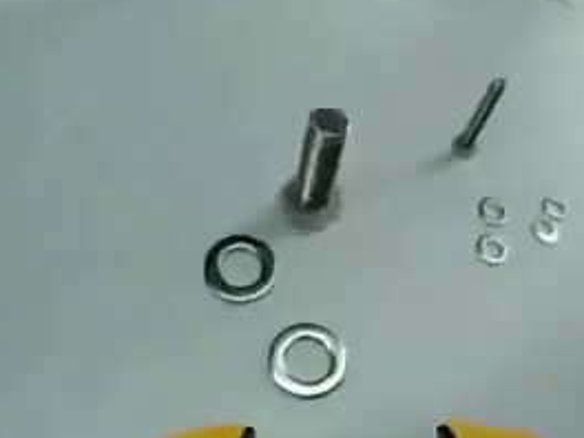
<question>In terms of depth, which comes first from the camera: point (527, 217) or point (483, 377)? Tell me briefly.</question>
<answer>Looking at point (527, 217) and point (483, 377), the camera sits closer to point (483, 377).</answer>
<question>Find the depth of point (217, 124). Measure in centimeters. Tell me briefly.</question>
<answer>In camera coordinates, point (217, 124) has a depth of 28.4 centimetres.</answer>
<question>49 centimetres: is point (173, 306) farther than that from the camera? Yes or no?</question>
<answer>No.</answer>
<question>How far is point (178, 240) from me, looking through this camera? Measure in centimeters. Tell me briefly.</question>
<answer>Measured from the camera, point (178, 240) is 24.1 centimetres away.</answer>
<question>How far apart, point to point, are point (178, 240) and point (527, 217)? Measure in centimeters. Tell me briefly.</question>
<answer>Going straight from point (178, 240) to point (527, 217) covers 20.9 centimetres.</answer>
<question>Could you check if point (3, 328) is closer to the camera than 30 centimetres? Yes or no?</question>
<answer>Yes.</answer>
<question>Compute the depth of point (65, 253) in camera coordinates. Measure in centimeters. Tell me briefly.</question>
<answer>The distance from the camera to point (65, 253) is 23.0 centimetres.</answer>
